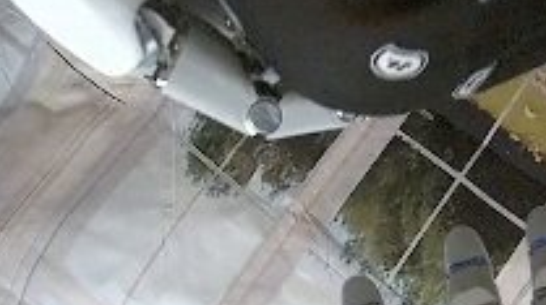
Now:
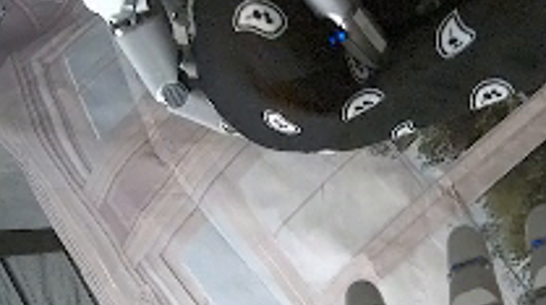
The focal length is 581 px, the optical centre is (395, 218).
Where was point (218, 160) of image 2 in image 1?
[34, 242]
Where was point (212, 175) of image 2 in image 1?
[31, 261]
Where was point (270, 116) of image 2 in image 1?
moved
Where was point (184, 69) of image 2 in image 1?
moved
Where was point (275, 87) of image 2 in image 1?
moved
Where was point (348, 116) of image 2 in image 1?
moved
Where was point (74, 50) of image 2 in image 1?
out of view
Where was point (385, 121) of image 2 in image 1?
moved
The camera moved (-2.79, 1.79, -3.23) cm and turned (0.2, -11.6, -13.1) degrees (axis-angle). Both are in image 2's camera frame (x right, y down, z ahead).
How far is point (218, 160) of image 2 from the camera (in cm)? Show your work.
Match in image 1: (34, 242)
Lens distortion: small
Without the rotation = (34, 242) rotated by (-0.2, 11.6, 13.1) degrees = (183, 180)
Disparity in x = 183 − 218 = -35 px
Pixels from centre = 183 − 395 = -212 px
Depth = (focal length × move right − pixels from centre × move ahead) / disparity = (581 × (-2.79) − (-212) × (-3.23)) / (-35) = (-1620.99 − 684.76) / (-35) = -2305.75 / (-35) = 65.9 cm
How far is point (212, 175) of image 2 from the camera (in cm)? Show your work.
Match in image 1: (31, 261)
Lens distortion: small
Without the rotation = (31, 261) rotated by (-0.2, 11.6, 13.1) degrees = (177, 196)
Disparity in x = 177 − 212 = -35 px
Pixels from centre = 177 − 395 = -218 px
Depth = (focal length × move right − pixels from centre × move ahead) / disparity = (581 × (-2.79) − (-218) × (-3.23)) / (-35) = (-1620.99 − 704.14) / (-35) = -2325.13 / (-35) = 66.4 cm
